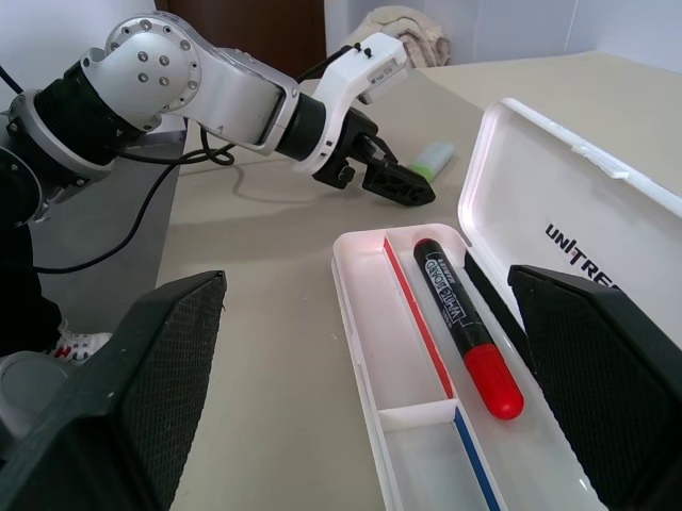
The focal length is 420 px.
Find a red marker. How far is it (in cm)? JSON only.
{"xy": [501, 394], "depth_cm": 19.6}
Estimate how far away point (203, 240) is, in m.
0.35
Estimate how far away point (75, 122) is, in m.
0.26
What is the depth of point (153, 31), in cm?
24.3
